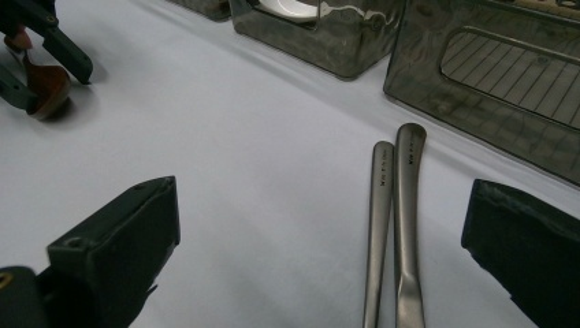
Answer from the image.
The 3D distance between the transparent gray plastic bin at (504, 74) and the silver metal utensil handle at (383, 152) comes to 13.8 cm.
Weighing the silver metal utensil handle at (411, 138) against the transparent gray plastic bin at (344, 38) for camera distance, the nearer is the silver metal utensil handle.
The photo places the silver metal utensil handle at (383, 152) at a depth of 18.1 cm.
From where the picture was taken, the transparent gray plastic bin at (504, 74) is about 23.3 cm away.
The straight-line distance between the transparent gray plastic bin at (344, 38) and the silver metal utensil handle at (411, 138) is 8.9 cm.
